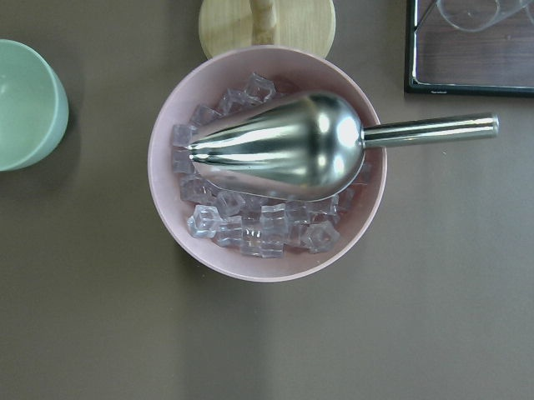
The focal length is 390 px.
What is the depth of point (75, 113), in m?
0.44
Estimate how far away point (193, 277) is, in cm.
41.7
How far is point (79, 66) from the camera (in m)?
0.44
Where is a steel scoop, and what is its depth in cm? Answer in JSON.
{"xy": [294, 147], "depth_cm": 31.1}
